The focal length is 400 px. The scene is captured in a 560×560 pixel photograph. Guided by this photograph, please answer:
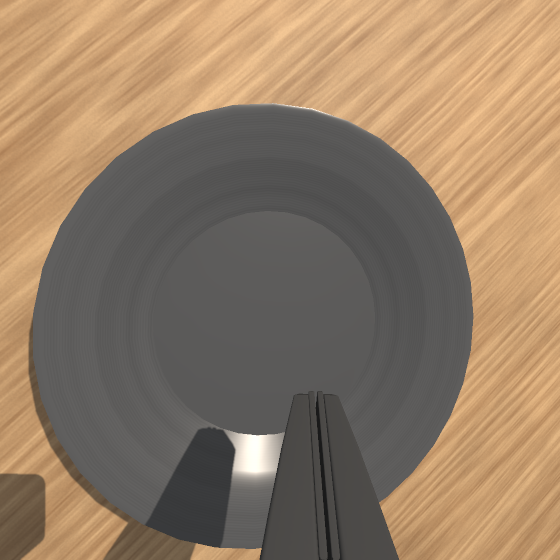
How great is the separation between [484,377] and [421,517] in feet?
0.25

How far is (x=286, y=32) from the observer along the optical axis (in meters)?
0.17

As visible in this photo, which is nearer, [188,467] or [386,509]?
[188,467]

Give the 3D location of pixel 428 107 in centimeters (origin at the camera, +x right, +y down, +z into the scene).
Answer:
(6.9, -8.0, 18.5)

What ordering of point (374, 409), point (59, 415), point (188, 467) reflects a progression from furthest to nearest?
1. point (374, 409)
2. point (188, 467)
3. point (59, 415)

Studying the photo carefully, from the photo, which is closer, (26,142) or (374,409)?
(26,142)

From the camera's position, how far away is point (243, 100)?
0.17 metres

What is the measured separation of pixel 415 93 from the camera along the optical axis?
18.3cm

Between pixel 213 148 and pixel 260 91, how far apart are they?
4.0cm

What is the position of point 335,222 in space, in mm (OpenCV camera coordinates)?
(24, -25, 172)

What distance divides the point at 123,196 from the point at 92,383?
0.224 feet

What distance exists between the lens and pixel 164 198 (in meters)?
0.15

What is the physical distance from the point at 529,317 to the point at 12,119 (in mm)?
249

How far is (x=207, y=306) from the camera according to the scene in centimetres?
16.3

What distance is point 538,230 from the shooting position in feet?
0.67

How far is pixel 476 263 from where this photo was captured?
0.20 m

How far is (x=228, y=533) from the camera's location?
154 millimetres
